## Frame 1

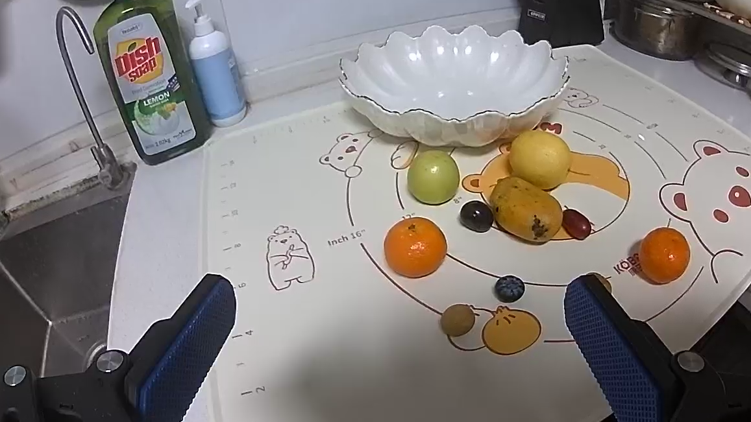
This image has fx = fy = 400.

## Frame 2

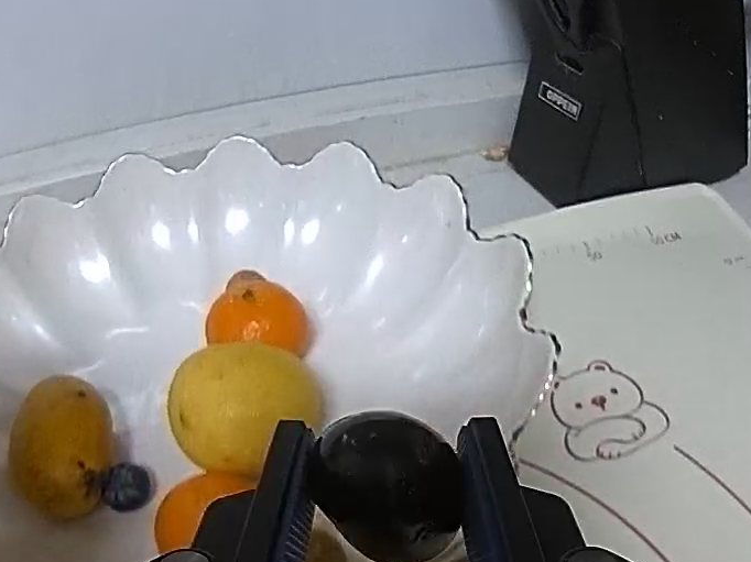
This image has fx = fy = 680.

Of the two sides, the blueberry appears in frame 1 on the right.
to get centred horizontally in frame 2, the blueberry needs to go right.
